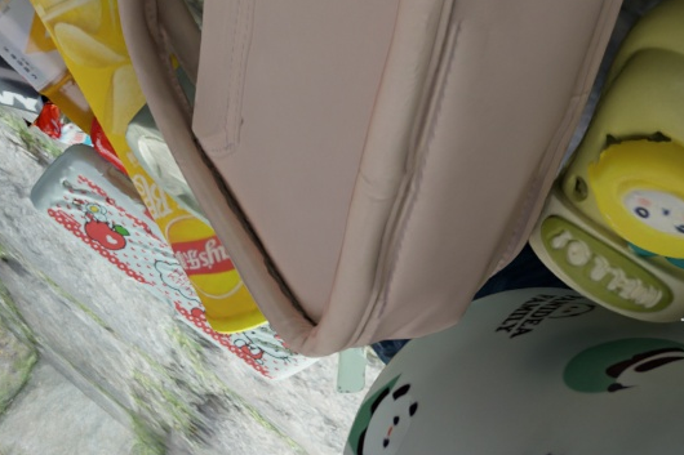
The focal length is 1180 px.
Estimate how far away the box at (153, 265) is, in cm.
69.1
